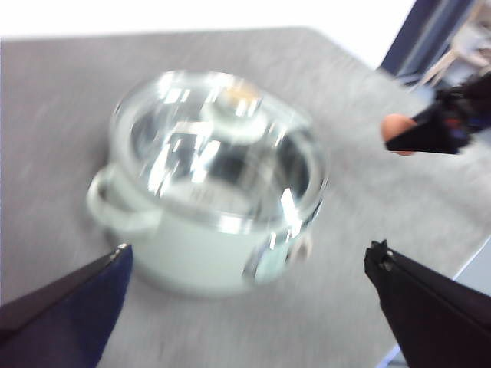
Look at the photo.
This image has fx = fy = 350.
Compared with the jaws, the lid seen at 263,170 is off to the right.
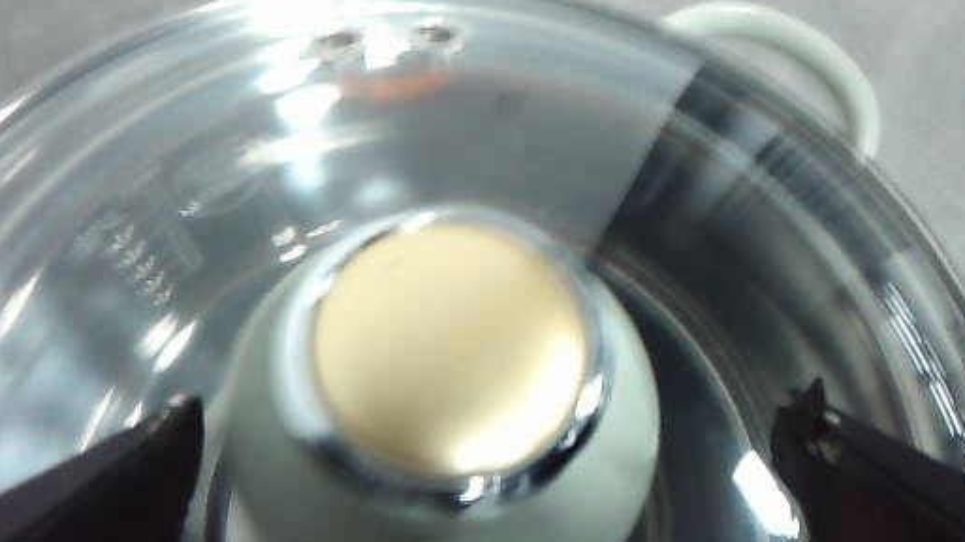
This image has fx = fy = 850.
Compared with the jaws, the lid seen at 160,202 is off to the left.
